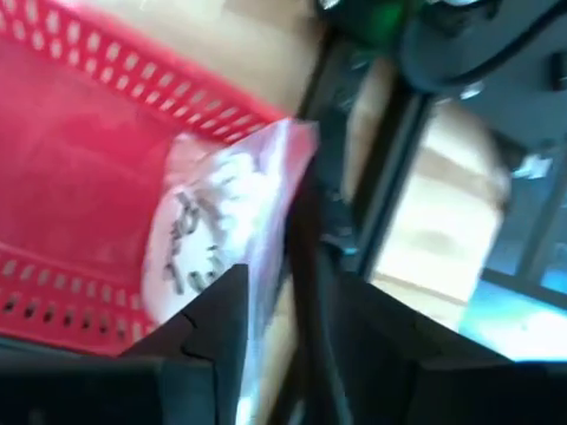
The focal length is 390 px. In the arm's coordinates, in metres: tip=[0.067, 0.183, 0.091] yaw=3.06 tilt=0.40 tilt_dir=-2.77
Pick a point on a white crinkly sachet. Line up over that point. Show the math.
White crinkly sachet: at (209, 224)
Where the gripper would land: (203, 215)
Gap right in the image ~ -0.014 m
Gap up in the image ~ 0.010 m, ignoring height (the point only appears below the landing spot because of the viewpoint)
Image right, in the arm's axes = (cos(yaw), sin(yaw)) = (cos(3.06), sin(3.06)) = (-0.997, 0.082)
Image up, in the arm's axes = (-sin(yaw), cos(yaw)) = (-0.082, -0.997)
Move = gap right * image right + gap up * image up = -0.014 * (-0.997, 0.082) + 0.010 * (-0.082, -0.997) = (0.013, -0.011) m
New position = tip + move = (0.067, 0.183) + (0.013, -0.011) = (0.080, 0.172) m
Length of the move = sqrt(0.013**2 + (-0.011)**2) = 0.017 m
Lined up before the move (within 0.02 m)? 0.017 < 0.02, so yes
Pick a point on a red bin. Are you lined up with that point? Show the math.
Red bin: at (27, 154)
Where the gripper would land: (203, 215)
Gap right in the image ~ -0.080 m
Gap up in the image ~ 0.034 m
Image right, in the arm's axes = (cos(yaw), sin(yaw)) = (cos(3.06), sin(3.06)) = (-0.997, 0.082)
Image up, in the arm's axes = (-sin(yaw), cos(yaw)) = (-0.082, -0.997)
Move = gap right * image right + gap up * image up = -0.080 * (-0.997, 0.082) + 0.034 * (-0.082, -0.997) = (0.077, -0.040) m
New position = tip + move = (0.067, 0.183) + (0.077, -0.040) = (0.144, 0.143) m
Length of the move = sqrt(0.077**2 + (-0.040)**2) = 0.087 m
Lined up (within 0.02 m)? 0.087 >= 0.02, so no
